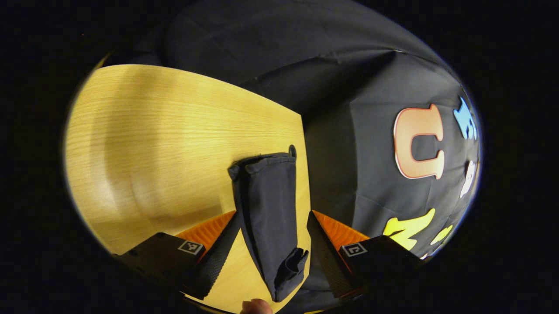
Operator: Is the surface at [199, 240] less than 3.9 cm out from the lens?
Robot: No
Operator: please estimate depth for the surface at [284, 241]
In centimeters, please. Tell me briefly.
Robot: The surface at [284, 241] is at a depth of 31.8 cm.
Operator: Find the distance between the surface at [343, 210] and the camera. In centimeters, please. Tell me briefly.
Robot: The distance between the lens and the surface at [343, 210] is 45.3 cm.
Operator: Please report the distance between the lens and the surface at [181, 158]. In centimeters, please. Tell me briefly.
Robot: The distance between the lens and the surface at [181, 158] is 12.7 cm.
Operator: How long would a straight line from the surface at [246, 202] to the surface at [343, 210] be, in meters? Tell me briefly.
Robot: The straight-line distance between the surface at [246, 202] and the surface at [343, 210] is 0.406 m.
